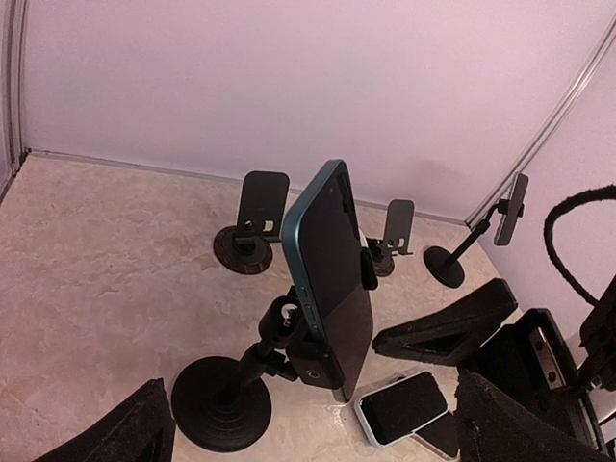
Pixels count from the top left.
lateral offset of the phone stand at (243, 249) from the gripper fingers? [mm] Left: 97 mm
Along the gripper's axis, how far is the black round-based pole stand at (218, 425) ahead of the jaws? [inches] Approx. 4.9 in
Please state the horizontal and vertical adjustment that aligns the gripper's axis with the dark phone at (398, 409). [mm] Right: 118 mm / down: 296 mm
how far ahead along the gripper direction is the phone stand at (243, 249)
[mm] Approx. 375 mm
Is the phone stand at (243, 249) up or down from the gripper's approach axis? Down
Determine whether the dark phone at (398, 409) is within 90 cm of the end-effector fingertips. Yes
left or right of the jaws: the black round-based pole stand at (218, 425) Left
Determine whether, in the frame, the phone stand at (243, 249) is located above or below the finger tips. Above
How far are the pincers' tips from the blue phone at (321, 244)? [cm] Approx. 7.3 cm
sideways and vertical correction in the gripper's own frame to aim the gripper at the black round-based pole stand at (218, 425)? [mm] Left: 94 mm / down: 228 mm
